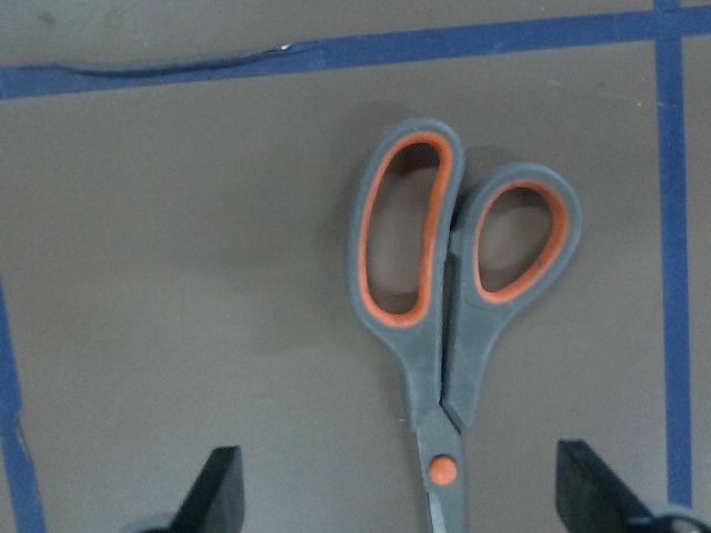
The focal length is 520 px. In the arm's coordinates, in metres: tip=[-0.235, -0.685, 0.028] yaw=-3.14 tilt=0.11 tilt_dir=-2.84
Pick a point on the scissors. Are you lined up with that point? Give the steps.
Scissors: at (442, 376)
Spot straight below the gripper: (383, 422)
Error right in the image ≈ 0.020 m
Error up in the image ≈ 0.018 m
Image right, in the arm's axes = (cos(yaw), sin(yaw)) = (cos(-3.14), sin(-3.14)) = (-1.000, -0.002)
Image up, in the arm's axes = (-sin(yaw), cos(yaw)) = (0.002, -1.000)
Move = error right · image right + error up · image up = 0.020 · (-1.000, -0.002) + 0.018 · (0.002, -1.000) = (-0.020, -0.018) m
New position = tip + move = (-0.235, -0.685) + (-0.020, -0.018) = (-0.255, -0.703) m
Length of the move = √((-0.020)² + (-0.018)²) = 0.027 m
Lined up (within 0.02 m)? 0.027 ≥ 0.02, so no
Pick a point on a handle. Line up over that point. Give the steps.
Handle: at (411, 333)
Spot straight below the gripper: (383, 422)
Error right in the image ≈ 0.008 m
Error up in the image ≈ 0.035 m
Image right, in the arm's axes = (cos(yaw), sin(yaw)) = (cos(-3.14), sin(-3.14)) = (-1.000, -0.002)
Image up, in the arm's axes = (-sin(yaw), cos(yaw)) = (0.002, -1.000)
Move = error right · image right + error up · image up = 0.008 · (-1.000, -0.002) + 0.035 · (0.002, -1.000) = (-0.008, -0.035) m
New position = tip + move = (-0.235, -0.685) + (-0.008, -0.035) = (-0.243, -0.720) m
Length of the move = √((-0.008)² + (-0.035)²) = 0.036 m
Lined up before moving (within 0.02 m)? 0.036 ≥ 0.02, so no
